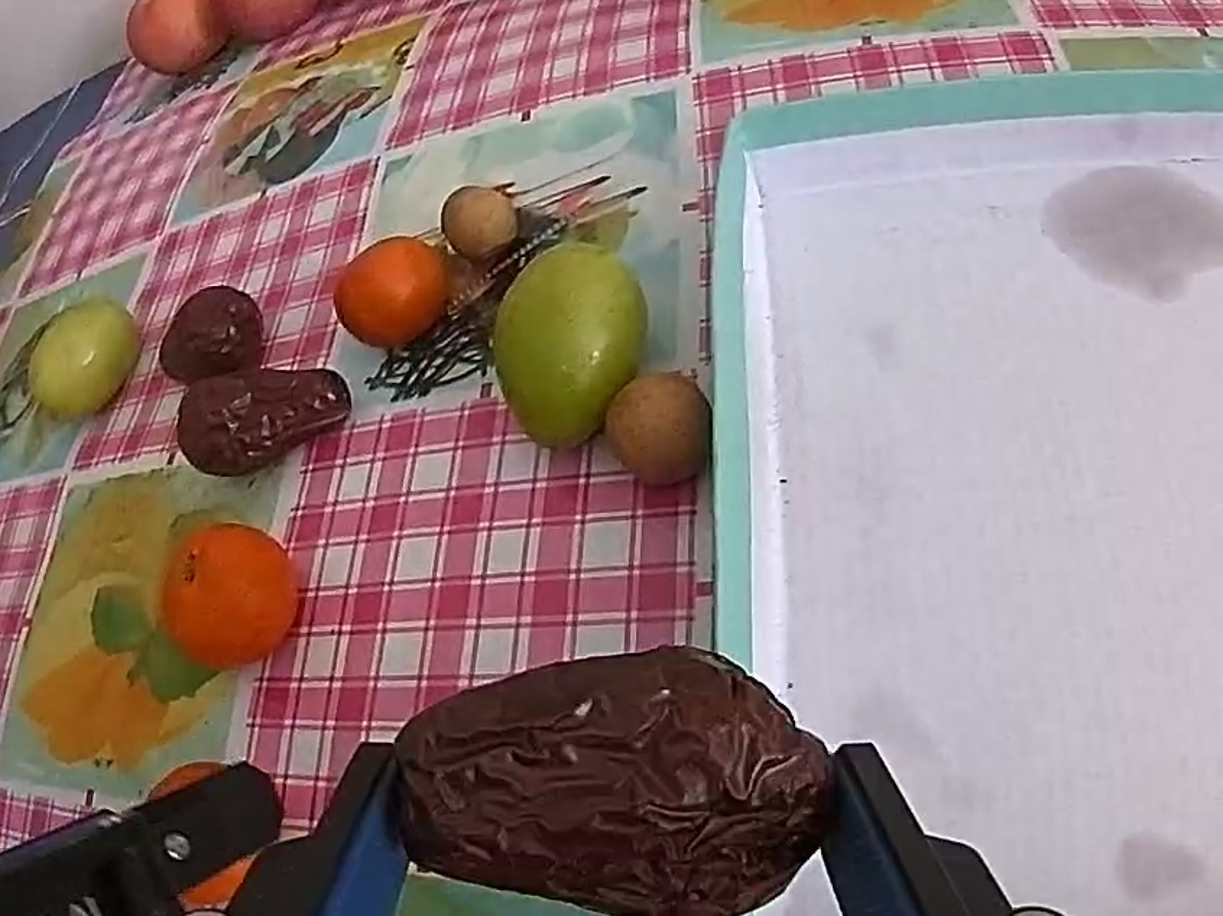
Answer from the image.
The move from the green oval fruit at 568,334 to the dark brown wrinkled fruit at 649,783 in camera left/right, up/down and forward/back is 1 cm to the right, 8 cm down and 11 cm back.
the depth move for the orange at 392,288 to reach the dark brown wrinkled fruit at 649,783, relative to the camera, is closer
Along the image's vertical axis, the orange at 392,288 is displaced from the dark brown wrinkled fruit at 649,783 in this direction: up.
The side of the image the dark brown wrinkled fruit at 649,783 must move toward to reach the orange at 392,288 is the left.
